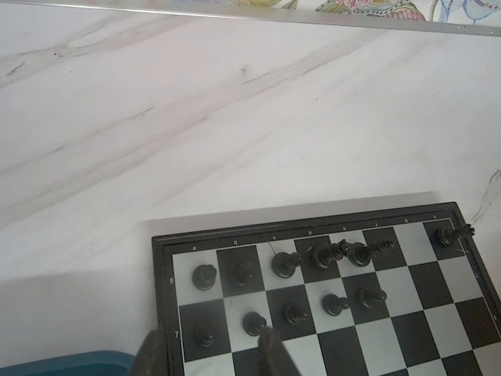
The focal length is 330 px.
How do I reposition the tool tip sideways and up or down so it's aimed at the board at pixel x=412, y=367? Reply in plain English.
In the wrist camera view, aligning the jaws with the board at pixel x=412, y=367 takes a move of 16.4 cm right and 17.4 cm down.
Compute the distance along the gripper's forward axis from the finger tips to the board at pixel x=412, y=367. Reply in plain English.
The gripper's remaining advance to be level with the board at pixel x=412, y=367 is 10.6 cm.
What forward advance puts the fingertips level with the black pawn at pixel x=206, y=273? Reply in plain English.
The black pawn at pixel x=206, y=273 lies ahead of the gripper tips, along the gripper axis, by 11.9 cm.
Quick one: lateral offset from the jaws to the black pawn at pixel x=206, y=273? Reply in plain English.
To line the gripper up with the black pawn at pixel x=206, y=273, it needs to move 0.3 cm left.
